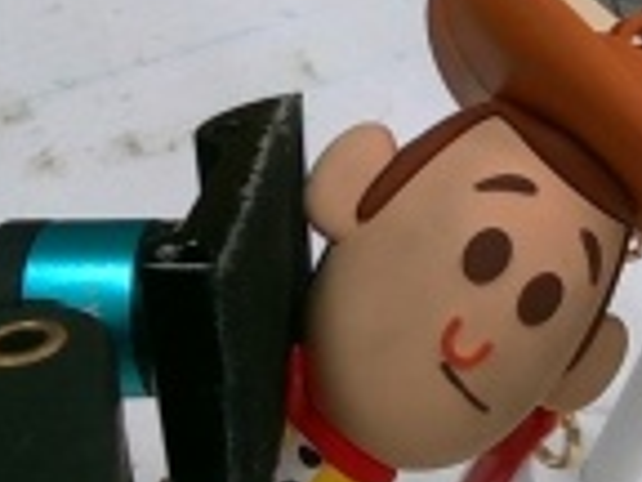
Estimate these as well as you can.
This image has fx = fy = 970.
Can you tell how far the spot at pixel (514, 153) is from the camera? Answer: ~10.5 cm
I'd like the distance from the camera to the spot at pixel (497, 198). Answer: ~10.3 cm
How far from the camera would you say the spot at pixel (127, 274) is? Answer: ~8.6 cm
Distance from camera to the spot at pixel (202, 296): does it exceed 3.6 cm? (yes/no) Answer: Yes
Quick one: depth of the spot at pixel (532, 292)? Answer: ~10.2 cm
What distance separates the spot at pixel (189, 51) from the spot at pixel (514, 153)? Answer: ~41.2 cm
